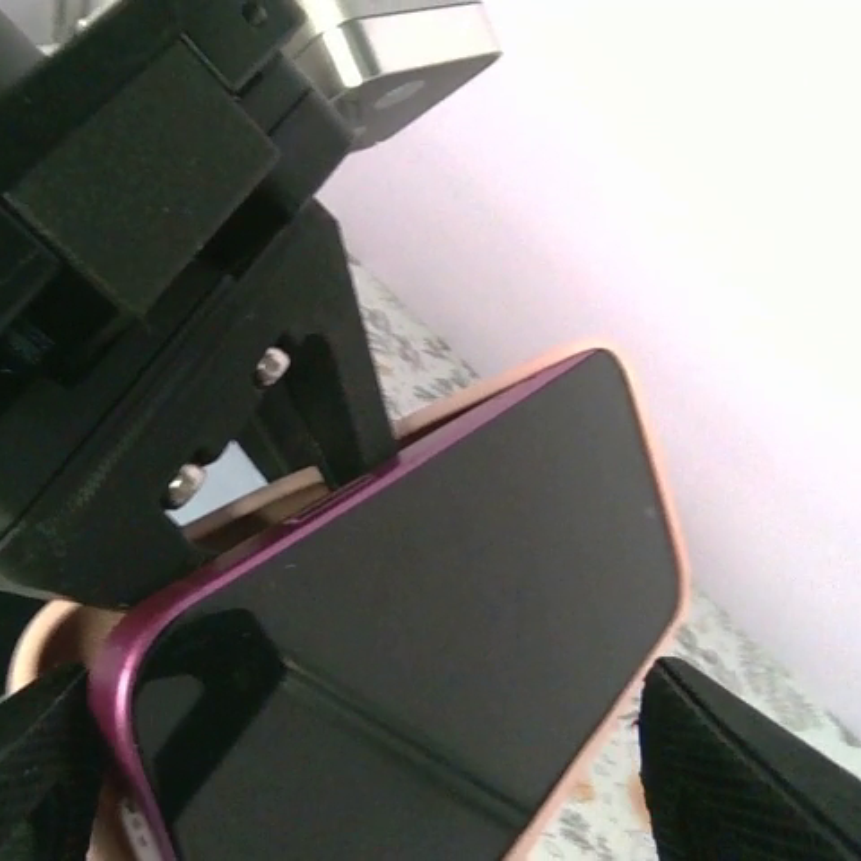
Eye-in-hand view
[INFO] remaining stroke from the jaw tips to the purple phone located at <415, 592>: 27 mm
